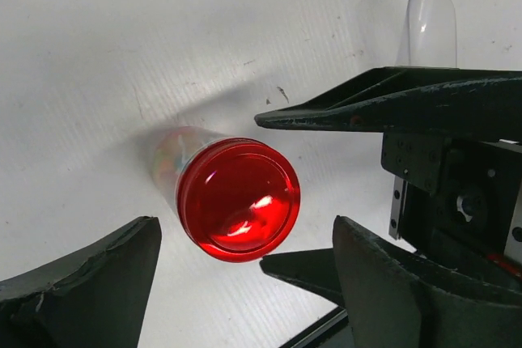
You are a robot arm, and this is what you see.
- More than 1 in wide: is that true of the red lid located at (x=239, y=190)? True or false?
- True.
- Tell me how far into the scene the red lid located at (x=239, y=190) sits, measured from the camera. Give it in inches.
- Approx. 6.7 in.
